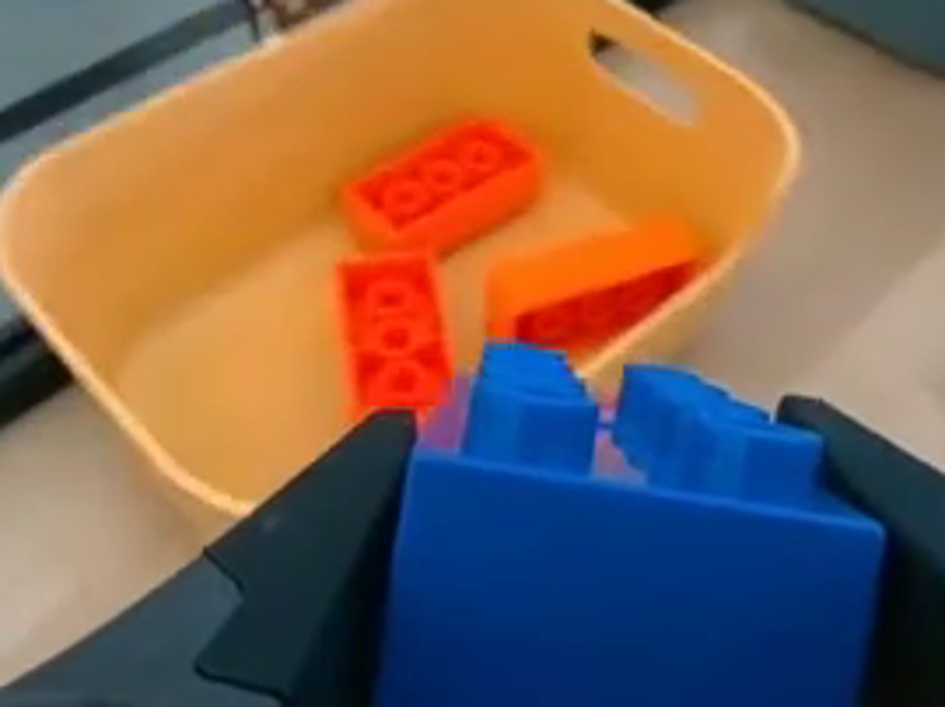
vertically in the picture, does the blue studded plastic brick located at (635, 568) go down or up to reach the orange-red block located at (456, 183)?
Up

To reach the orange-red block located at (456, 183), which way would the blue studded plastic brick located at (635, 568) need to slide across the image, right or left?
Left

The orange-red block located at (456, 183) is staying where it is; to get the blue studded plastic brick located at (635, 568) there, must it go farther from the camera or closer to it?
Farther

